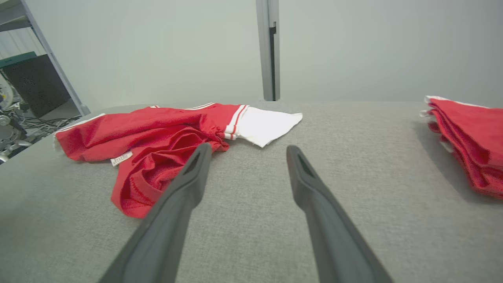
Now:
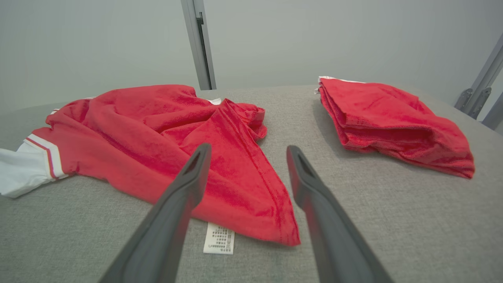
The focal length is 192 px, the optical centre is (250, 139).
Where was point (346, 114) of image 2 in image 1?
[489, 152]
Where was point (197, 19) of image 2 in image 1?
[270, 28]
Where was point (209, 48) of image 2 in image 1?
[278, 58]
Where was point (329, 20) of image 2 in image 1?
[418, 28]
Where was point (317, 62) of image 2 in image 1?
[398, 74]
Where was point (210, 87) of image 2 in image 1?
[274, 98]
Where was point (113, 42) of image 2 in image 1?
[190, 51]
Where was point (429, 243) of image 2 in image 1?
out of view
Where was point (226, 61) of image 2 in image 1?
[294, 71]
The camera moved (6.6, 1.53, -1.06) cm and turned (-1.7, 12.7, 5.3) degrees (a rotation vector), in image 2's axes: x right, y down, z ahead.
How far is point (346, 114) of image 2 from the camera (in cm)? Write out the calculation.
Same point in image 1: (489, 152)
Lens distortion: too large to triangulate
Estimated depth ~ 21.2 cm
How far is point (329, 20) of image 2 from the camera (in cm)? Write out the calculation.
Same point in image 1: (418, 28)
Lens distortion: too large to triangulate
Estimated depth ~ 60.3 cm
